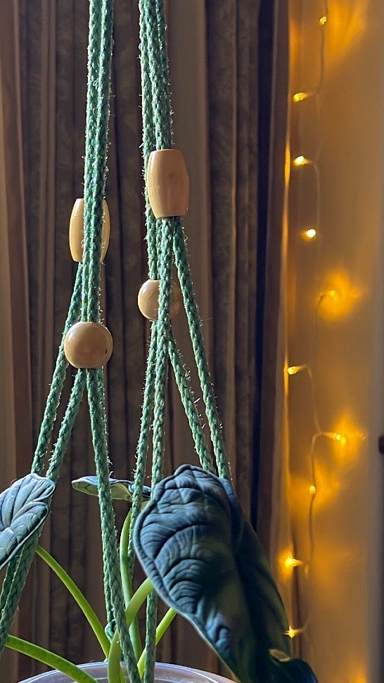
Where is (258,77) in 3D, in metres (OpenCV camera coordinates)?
(0.12, -0.49, 1.97)

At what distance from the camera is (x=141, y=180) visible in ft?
5.69

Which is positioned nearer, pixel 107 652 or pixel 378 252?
pixel 107 652

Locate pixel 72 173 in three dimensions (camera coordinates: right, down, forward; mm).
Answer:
(-199, -278, 1732)

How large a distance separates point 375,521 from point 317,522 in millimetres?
163

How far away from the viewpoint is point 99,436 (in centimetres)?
57

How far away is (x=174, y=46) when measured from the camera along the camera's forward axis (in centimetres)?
185

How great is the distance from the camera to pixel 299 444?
214 centimetres

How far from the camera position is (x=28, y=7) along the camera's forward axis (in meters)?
1.68

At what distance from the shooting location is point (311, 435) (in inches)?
83.6

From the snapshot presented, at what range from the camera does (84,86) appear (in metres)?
1.74

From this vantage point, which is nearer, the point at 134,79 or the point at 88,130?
the point at 88,130

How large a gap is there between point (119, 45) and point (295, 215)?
0.57m

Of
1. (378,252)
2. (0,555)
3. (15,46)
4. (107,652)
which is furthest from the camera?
(378,252)

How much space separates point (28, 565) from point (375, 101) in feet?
5.11

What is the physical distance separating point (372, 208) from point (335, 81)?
273 mm

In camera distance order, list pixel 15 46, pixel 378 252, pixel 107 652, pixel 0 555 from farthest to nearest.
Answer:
1. pixel 378 252
2. pixel 15 46
3. pixel 107 652
4. pixel 0 555

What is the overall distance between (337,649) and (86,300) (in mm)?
1615

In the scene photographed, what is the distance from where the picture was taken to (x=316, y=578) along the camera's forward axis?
2.11 m

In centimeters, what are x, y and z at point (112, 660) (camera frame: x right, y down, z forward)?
(-5, 18, 61)

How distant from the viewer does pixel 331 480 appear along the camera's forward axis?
207 centimetres

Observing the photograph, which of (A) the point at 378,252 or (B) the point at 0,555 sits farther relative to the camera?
(A) the point at 378,252

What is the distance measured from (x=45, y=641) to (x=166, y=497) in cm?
130
